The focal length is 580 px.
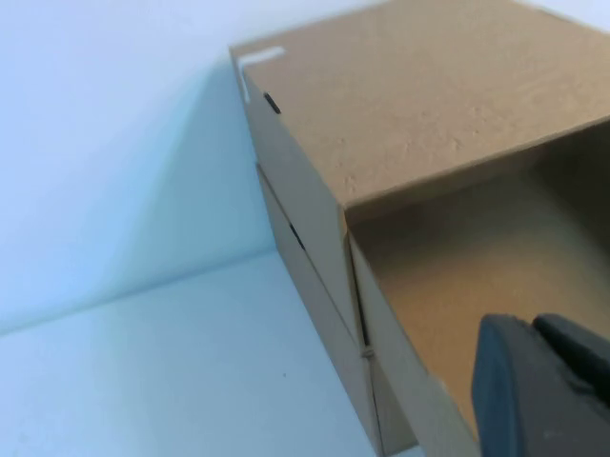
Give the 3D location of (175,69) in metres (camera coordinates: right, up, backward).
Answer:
(-0.128, 0.162, -0.569)

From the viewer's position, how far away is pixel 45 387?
24.39 inches

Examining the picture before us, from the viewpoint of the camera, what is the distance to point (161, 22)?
0.540 metres

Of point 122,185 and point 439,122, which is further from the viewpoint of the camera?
point 122,185

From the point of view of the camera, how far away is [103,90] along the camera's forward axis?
0.564 meters

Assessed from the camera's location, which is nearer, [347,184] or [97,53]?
[347,184]

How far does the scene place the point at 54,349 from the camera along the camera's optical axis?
0.663 metres

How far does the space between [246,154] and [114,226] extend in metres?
0.168

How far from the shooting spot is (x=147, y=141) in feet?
1.984

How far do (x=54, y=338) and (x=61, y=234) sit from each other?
5.03 inches

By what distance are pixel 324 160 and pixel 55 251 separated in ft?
1.334

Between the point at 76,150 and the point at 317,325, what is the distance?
302 millimetres

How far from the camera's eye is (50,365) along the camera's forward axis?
2.113ft

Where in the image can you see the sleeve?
[429, 86]

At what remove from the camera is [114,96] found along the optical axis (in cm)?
57.0

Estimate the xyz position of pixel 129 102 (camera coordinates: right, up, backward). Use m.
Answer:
(-0.176, 0.131, -0.577)

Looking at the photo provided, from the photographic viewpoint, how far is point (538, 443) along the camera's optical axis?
0.069 metres

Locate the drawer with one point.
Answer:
(457, 258)
